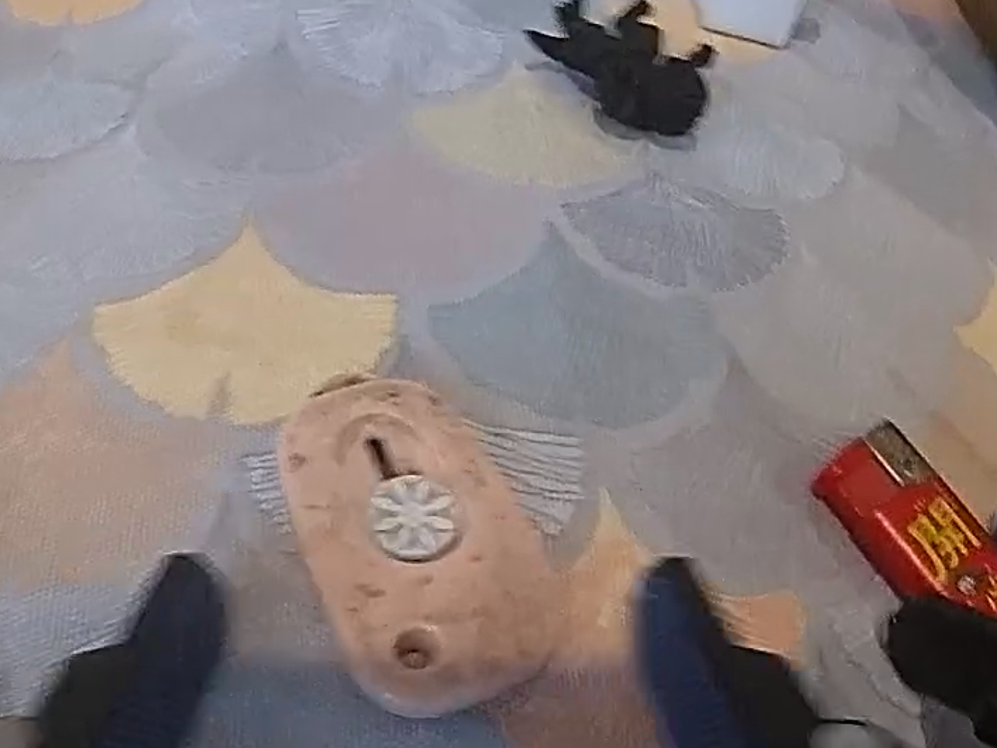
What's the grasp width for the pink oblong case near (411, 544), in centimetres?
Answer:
About 3 centimetres.
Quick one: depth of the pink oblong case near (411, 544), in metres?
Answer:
About 0.13 metres.
